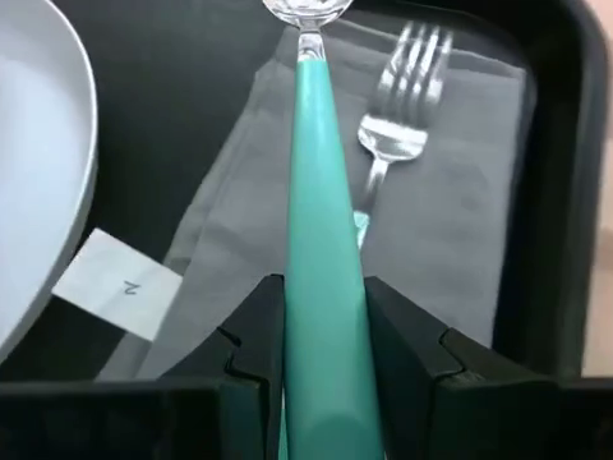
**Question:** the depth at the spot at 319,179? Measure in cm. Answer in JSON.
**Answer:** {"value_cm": 11.1}

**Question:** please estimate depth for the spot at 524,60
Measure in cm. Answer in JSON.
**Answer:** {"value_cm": 19.6}

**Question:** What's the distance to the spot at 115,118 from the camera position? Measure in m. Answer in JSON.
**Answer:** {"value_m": 0.203}

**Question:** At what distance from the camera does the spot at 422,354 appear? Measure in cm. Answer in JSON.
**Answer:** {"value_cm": 6.7}

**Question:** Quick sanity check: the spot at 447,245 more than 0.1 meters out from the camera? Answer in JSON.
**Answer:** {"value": true}

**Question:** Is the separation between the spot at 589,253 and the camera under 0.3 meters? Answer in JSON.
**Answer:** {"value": true}

